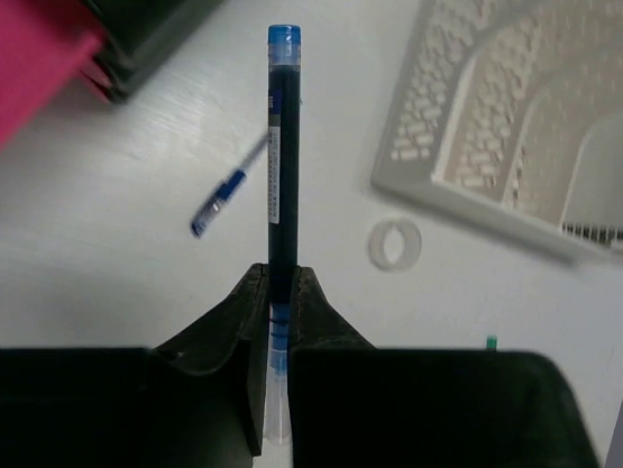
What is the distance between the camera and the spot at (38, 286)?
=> 32.1 cm
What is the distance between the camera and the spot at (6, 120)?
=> 18.1 cm
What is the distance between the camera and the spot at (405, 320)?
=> 46.8 cm
